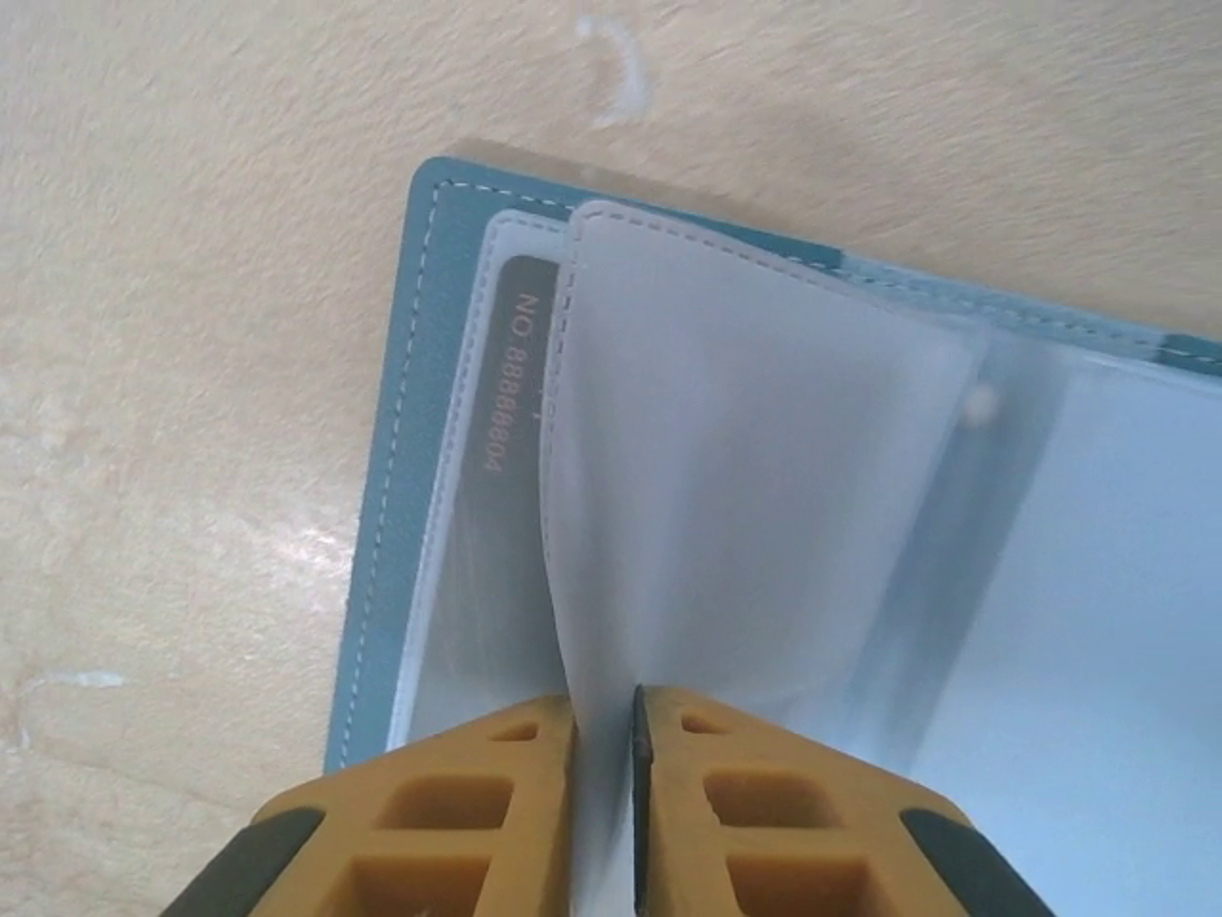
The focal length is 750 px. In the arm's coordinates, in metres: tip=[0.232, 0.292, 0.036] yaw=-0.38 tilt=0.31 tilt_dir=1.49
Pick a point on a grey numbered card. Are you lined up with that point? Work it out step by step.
Grey numbered card: pixel (501, 383)
Spot straight below the gripper: (617, 694)
Gap right in the picture: about -0.017 m
Gap up in the picture: about 0.040 m
Picture right, in the arm's axes = (cos(yaw), sin(yaw)) = (cos(-0.38), sin(-0.38)) = (0.929, -0.371)
Picture up, in the arm's axes = (-sin(yaw), cos(yaw)) = (0.371, 0.929)
Move = gap right * picture right + gap up * picture up = -0.017 * (0.929, -0.371) + 0.040 * (0.371, 0.929) = (-0.001, 0.043) m
Goal = tip + move = (0.232, 0.292) + (-0.001, 0.043) = (0.231, 0.335) m
Length of the move = sqrt((-0.001)^2 + 0.043^2) = 0.043 m
Lined up (within 0.02 m)? 0.043 >= 0.02, so no
